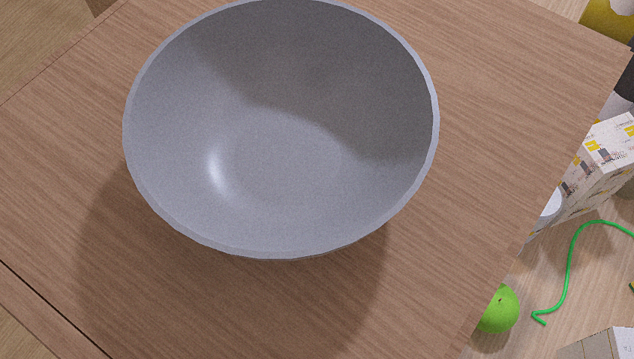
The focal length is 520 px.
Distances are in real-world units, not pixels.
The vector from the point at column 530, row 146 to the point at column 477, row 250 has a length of 7.1 centimetres.
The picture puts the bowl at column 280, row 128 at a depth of 28.6 centimetres.
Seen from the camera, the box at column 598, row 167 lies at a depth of 67.6 centimetres.
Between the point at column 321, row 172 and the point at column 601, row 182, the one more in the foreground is the point at column 321, row 172.
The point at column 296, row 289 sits 24.9 centimetres from the camera.
